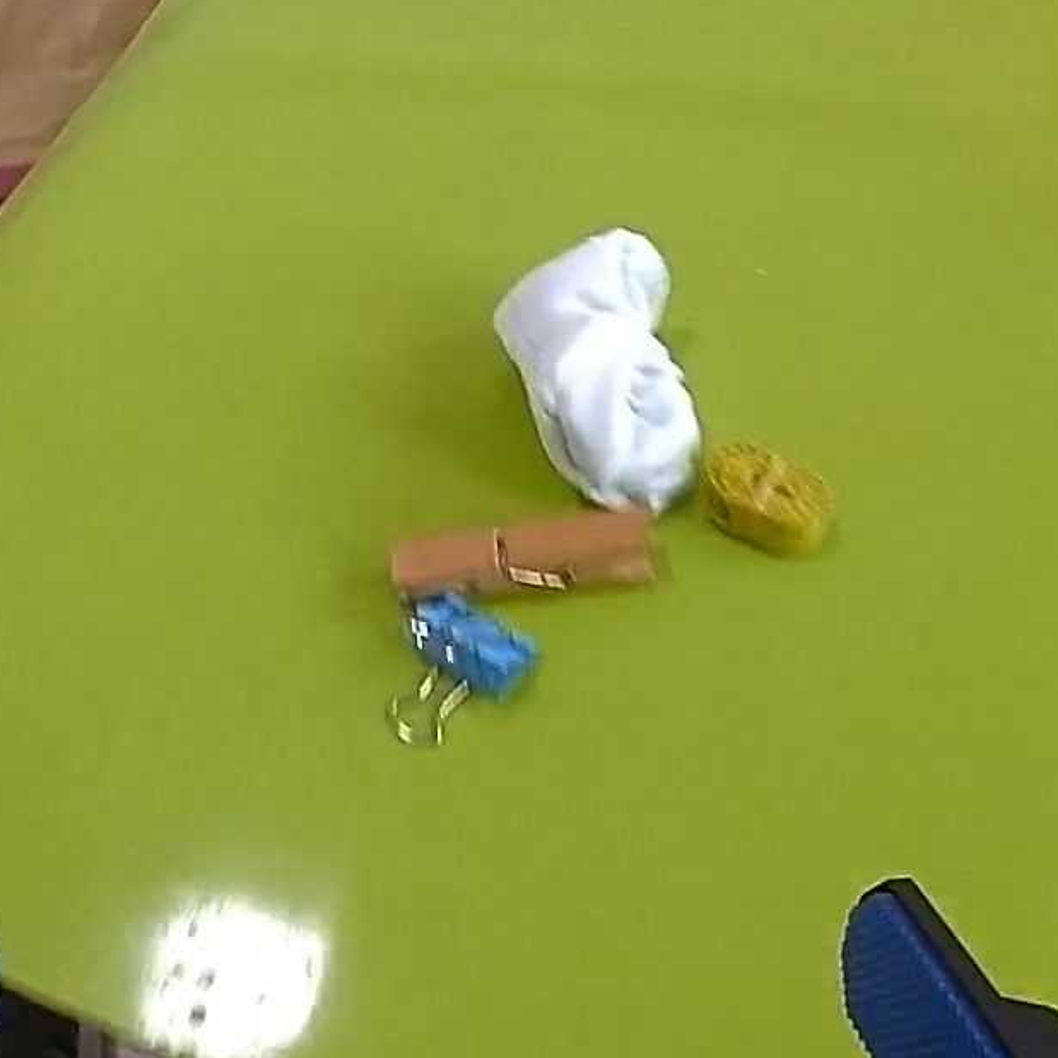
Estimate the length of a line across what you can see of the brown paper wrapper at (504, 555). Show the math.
Physical size ≈ 6.1 cm
Opposite edges: (388, 562), (655, 546)
Apparent size = √((655 − 388)² + (562 − 546)²) = 267 px
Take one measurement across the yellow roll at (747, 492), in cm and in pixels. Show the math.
Physical size ≈ 3.3 cm
Opposite edges: (700, 471), (828, 529)
Apparent size = √((828 − 700)² + (529 − 471)²) = 141 px
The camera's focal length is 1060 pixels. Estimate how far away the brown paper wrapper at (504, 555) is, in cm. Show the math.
Distance = focal length × physical size ÷ apparent size = 1060 × 6.1 ÷ 267 = 24.2 cm
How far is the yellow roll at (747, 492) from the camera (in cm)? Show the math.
Distance = focal length × physical size ÷ apparent size = 1060 × 3.3 ÷ 141 = 24.8 cm
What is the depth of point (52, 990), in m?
0.21
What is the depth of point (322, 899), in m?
0.22
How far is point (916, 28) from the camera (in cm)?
35.2
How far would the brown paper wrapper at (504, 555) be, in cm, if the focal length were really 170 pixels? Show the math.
Distance = focal length × physical size ÷ apparent size = 170 × 6.1 ÷ 267 = 3.9 cm
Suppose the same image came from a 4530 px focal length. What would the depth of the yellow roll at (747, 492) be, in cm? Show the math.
Distance = focal length × physical size ÷ apparent size = 4530 × 3.3 ÷ 141 = 106.0 cm
